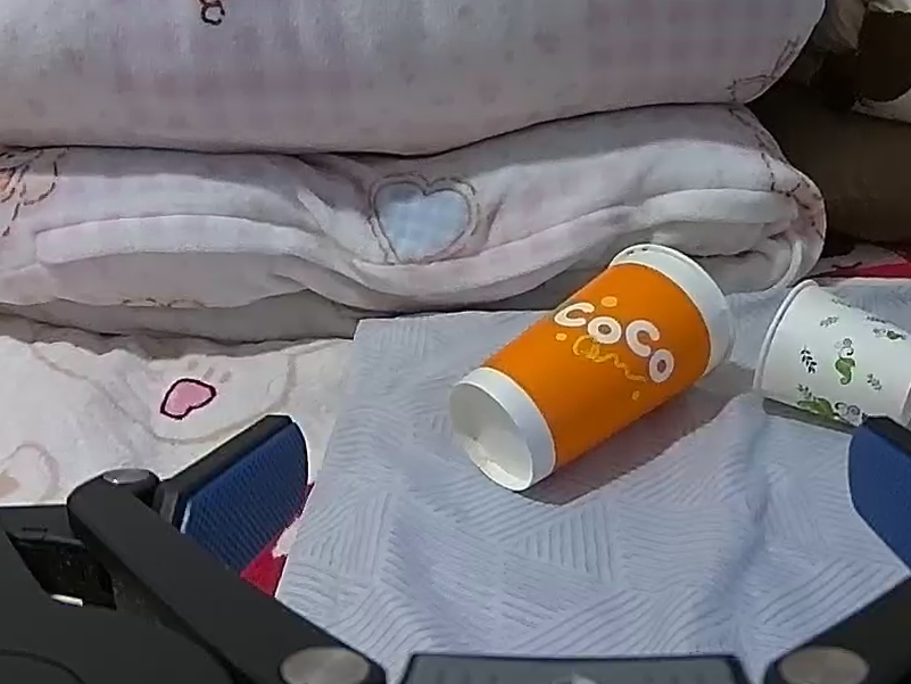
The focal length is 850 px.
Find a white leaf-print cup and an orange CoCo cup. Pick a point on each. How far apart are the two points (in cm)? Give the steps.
White leaf-print cup: pixel (839, 363), depth: about 41.0 cm
Orange CoCo cup: pixel (644, 331), depth: about 40.9 cm
Offset across the image: about 10.2 cm
Depth offset = 41.0 - 40.9 = 0.1 cm
Total distance = sqrt(offset across the image^2 + depth offset^2) = sqrt(10.2^2 + 0.1^2) = 10.2 cm
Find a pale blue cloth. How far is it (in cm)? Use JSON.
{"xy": [706, 532], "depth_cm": 35.3}
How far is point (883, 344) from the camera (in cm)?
40.8
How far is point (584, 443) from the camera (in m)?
0.385
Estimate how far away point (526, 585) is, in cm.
32.7
